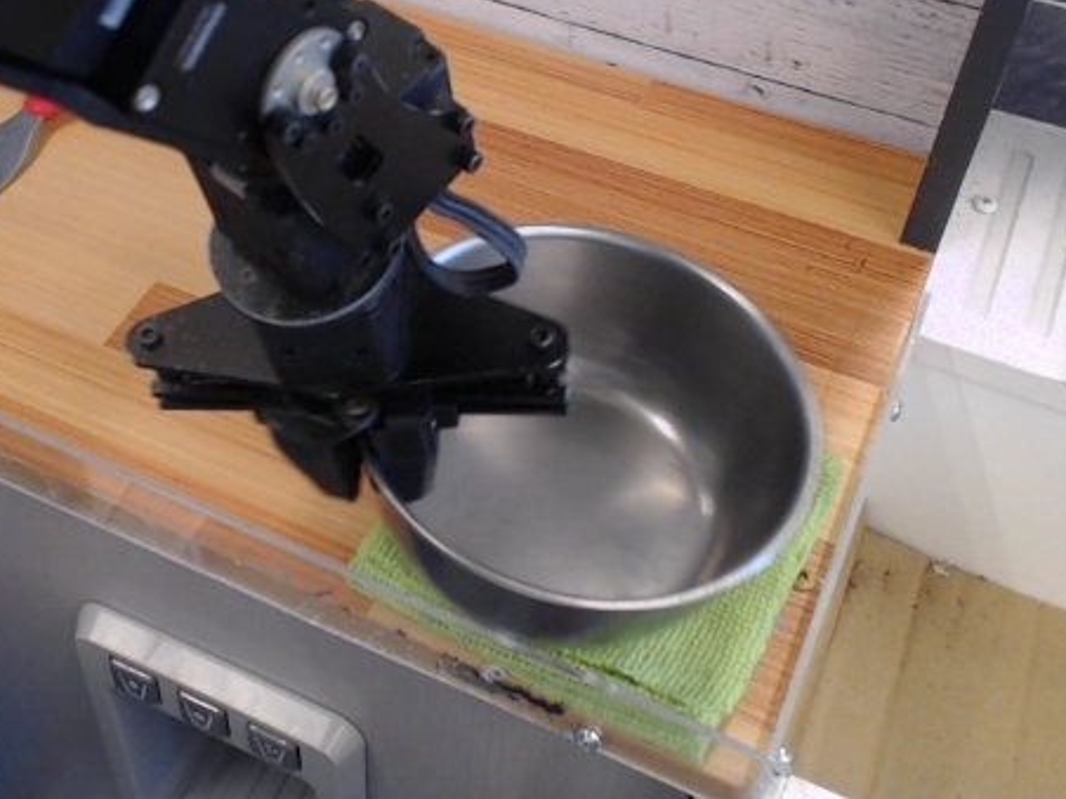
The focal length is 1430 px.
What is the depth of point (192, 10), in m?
0.200
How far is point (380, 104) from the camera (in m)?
0.244
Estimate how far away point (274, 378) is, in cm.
32.5
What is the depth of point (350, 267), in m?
0.282
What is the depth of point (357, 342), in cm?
30.4
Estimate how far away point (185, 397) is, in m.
0.350
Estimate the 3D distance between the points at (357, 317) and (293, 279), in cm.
2.3
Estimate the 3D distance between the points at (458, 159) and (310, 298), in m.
0.040
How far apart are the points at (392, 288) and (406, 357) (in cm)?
2.1
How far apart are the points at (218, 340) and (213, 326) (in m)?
0.004
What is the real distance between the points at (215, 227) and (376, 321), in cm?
3.8
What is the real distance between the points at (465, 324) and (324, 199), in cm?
8.8
